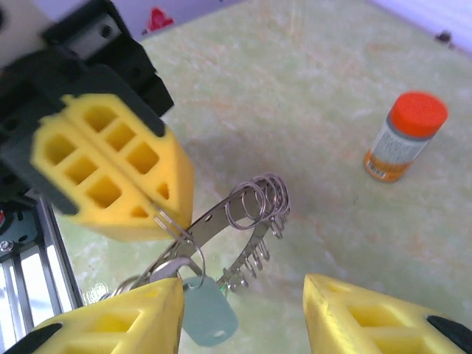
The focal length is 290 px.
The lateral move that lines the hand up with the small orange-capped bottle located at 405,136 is 18 centimetres right.
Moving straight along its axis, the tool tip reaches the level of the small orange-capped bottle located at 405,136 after 22 centimetres.
